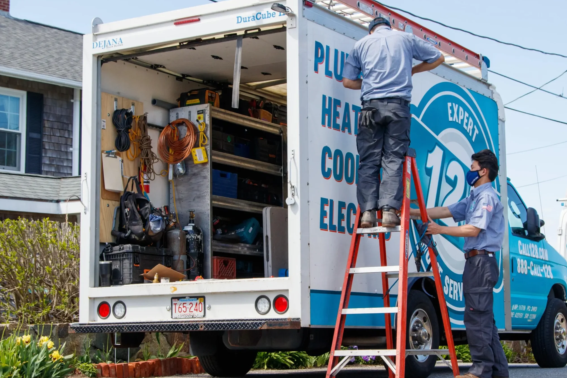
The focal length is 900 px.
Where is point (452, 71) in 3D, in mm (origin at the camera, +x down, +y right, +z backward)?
(-1127, 1611, -8545)

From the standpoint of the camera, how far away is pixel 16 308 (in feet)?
31.2

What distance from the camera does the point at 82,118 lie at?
7.62m

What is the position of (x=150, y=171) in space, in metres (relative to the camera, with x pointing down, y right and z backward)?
(-0.17, -1.22, -8.26)

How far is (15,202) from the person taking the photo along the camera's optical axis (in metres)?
16.0

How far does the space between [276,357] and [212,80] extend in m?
3.40

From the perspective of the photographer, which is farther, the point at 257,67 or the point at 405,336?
the point at 257,67

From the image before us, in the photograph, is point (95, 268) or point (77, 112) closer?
point (95, 268)

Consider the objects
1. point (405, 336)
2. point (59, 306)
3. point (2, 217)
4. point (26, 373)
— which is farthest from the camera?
point (2, 217)

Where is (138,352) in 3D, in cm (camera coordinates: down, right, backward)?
(170, -151, -937)

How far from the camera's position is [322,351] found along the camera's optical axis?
7268mm

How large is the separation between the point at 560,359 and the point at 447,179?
2.93m

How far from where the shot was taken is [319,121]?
6.78 m

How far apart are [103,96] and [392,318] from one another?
10.2 ft

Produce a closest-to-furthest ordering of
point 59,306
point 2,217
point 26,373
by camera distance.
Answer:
point 26,373 → point 59,306 → point 2,217

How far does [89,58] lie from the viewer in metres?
7.63

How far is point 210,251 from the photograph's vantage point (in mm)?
8231

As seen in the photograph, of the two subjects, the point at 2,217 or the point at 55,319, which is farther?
the point at 2,217

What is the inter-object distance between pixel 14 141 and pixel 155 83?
10.0 metres

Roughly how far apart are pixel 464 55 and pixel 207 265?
3263mm

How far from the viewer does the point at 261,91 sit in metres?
9.66

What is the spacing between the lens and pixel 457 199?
8.46 meters

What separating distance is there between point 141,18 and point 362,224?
8.28 feet
